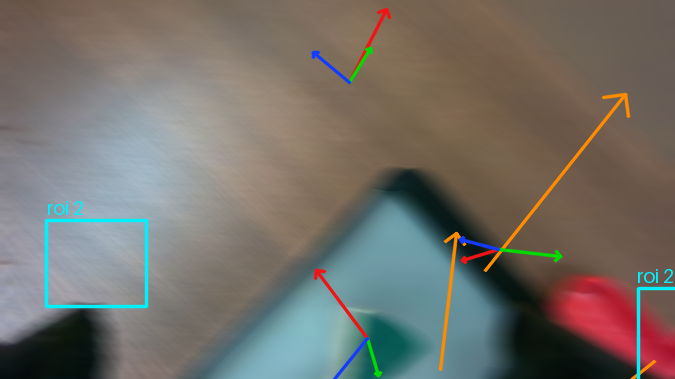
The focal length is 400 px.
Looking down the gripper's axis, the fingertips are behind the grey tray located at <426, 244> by twenty-one centimetres.
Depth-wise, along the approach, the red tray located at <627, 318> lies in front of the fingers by twenty centimetres.
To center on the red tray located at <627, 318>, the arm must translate right.
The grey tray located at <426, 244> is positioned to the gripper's right.
